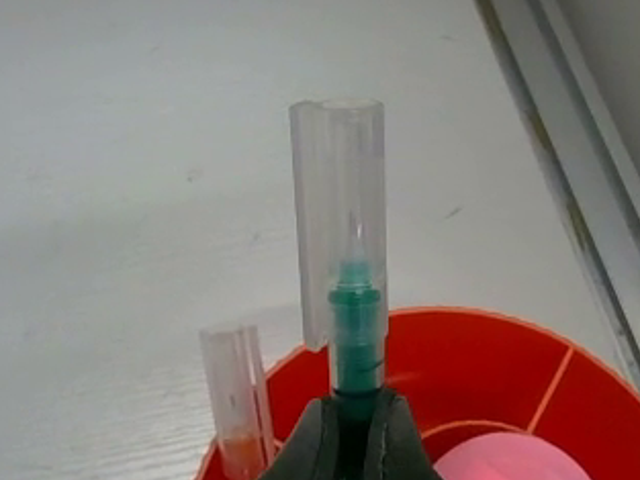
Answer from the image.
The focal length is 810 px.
(1) Looking at this photo, what's the depth of the spot at pixel (272, 286)?
Options: 20.3 centimetres | 57.5 centimetres | 34.1 centimetres | 12.0 centimetres
Solution: 34.1 centimetres
(2) What's the distance between the spot at pixel (606, 309) and the spot at pixel (272, 286)?
Options: 9.2 centimetres | 5.2 centimetres | 16.1 centimetres | 28.2 centimetres
Solution: 16.1 centimetres
(3) I want to know how far the spot at pixel (442, 72) is from the camera.
Options: 69.1 centimetres | 40.9 centimetres
Solution: 40.9 centimetres
